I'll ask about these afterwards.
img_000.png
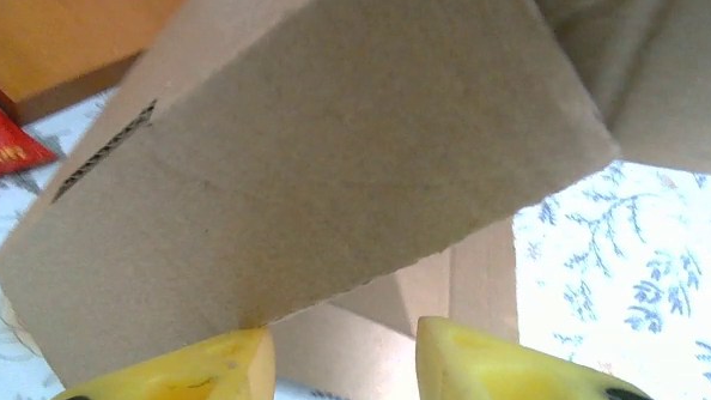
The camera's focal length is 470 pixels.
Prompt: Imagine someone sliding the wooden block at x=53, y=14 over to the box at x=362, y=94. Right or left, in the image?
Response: Right

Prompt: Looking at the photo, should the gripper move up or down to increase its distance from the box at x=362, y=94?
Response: Down

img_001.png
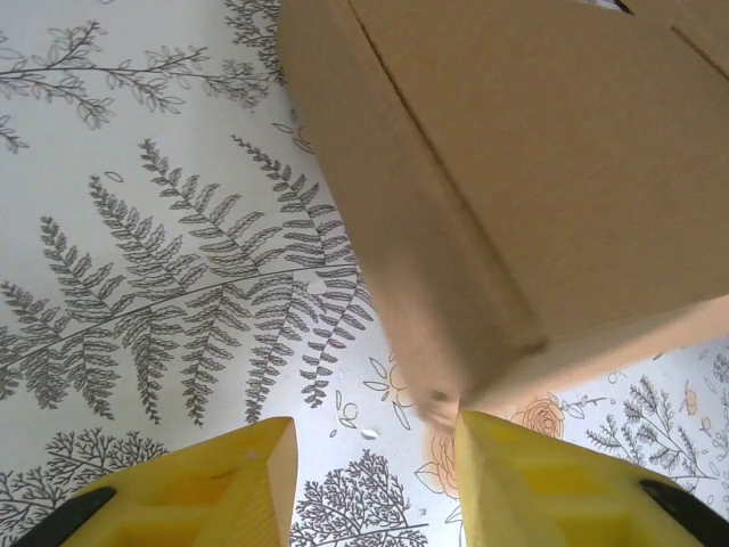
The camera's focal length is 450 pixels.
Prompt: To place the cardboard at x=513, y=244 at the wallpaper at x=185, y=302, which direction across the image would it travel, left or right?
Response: Left

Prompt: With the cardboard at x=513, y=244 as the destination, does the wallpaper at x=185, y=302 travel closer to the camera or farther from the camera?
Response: Closer

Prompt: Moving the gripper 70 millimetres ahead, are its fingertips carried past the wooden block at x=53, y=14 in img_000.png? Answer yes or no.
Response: No

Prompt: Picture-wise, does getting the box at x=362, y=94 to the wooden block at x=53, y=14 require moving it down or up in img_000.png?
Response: Up

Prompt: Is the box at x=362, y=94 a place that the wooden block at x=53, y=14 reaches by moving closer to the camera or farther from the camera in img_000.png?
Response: Closer

